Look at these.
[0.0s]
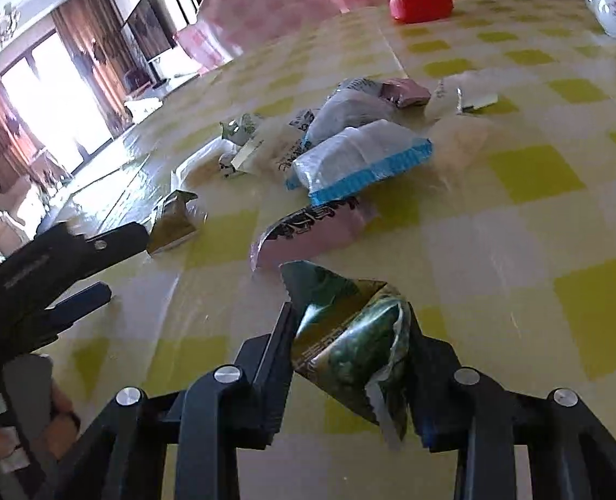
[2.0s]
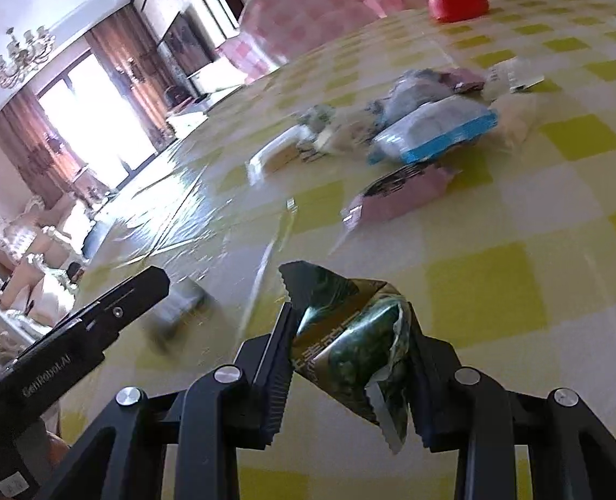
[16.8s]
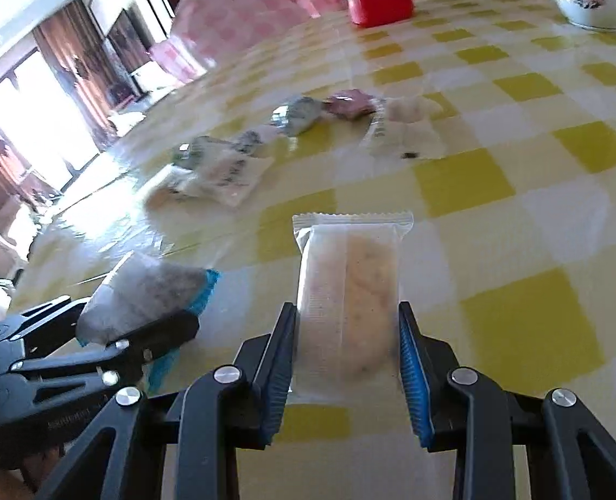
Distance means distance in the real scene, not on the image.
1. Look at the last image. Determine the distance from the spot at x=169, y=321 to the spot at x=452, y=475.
148 mm
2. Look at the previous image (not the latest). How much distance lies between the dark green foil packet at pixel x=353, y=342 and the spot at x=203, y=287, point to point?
207 mm
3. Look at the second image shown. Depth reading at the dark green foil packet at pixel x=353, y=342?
87 mm
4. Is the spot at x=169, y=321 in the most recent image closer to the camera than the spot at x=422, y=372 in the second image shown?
No
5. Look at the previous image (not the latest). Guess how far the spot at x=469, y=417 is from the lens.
61 mm
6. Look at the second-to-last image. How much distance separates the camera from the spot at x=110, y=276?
394 mm
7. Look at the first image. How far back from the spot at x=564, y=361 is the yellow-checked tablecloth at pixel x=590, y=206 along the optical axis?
40 mm
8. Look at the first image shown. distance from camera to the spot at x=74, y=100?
3605 mm
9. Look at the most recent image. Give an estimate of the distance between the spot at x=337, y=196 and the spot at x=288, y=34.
813 mm
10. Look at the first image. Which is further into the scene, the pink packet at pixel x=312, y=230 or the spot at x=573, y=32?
The spot at x=573, y=32
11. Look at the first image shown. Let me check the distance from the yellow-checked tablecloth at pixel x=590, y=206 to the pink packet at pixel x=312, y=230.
169 mm
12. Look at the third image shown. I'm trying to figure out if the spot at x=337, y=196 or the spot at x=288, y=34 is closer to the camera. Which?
The spot at x=337, y=196
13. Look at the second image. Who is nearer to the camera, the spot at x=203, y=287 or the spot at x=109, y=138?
The spot at x=203, y=287
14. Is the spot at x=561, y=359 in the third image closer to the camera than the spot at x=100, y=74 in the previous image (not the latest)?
Yes
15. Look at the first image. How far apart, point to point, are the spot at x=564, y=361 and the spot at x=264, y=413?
122 mm
